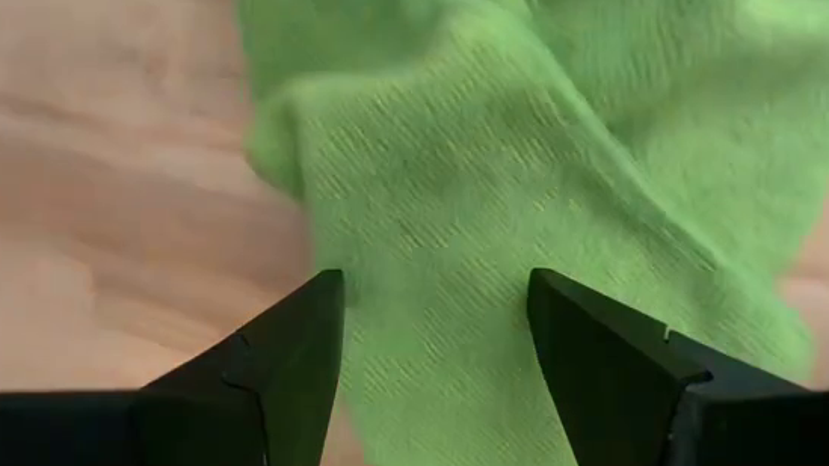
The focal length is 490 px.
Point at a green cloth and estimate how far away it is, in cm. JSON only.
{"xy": [509, 160], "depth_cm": 11.9}
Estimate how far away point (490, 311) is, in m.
0.125
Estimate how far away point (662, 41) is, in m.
0.122
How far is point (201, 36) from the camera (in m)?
0.156
